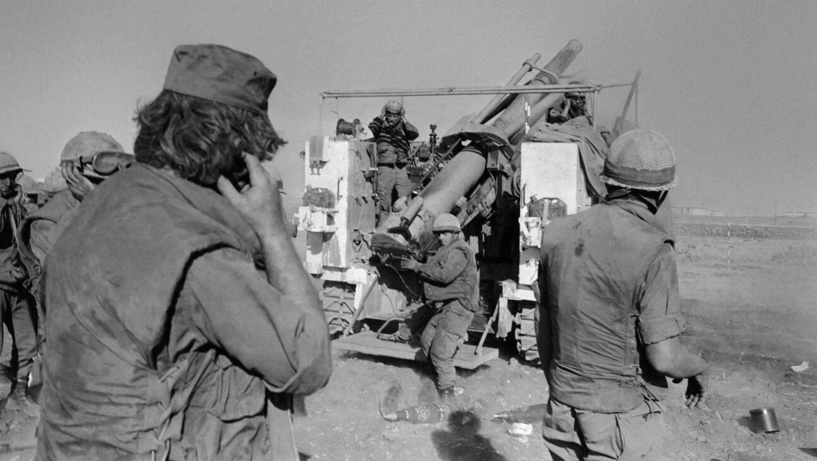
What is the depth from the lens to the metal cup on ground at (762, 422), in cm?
496.1
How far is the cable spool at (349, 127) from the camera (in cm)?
759.4
